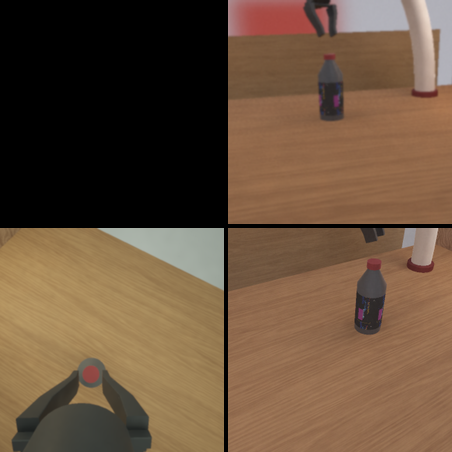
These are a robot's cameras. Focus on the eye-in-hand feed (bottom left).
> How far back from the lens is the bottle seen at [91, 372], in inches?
7.7 in.
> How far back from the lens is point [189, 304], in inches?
18.7 in.
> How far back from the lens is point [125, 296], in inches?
17.3 in.
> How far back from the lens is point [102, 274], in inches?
17.6 in.
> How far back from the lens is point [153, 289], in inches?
18.4 in.
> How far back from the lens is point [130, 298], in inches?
17.4 in.
